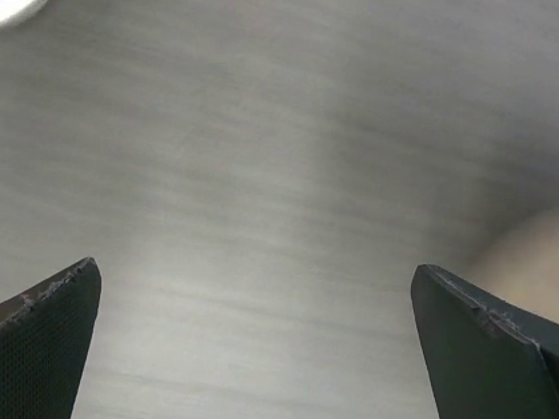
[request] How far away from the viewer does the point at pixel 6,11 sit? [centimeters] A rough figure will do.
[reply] approx. 27 centimetres
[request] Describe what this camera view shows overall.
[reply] Two dark gripper fingers reach in from the lower left and lower right, with a mostly empty area between them. Part of a rounded white object shows in the top left corner, and a blurry beige shape sits at the right edge.
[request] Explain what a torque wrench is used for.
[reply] A torque wrench is used to tighten a bolt or nut to a specific torque.
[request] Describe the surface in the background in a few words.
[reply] A grey surface with faint streaks
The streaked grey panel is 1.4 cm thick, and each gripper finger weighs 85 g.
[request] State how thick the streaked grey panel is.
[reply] 1.4 cm thick
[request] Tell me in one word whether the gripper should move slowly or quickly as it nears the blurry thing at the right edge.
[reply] Slowly
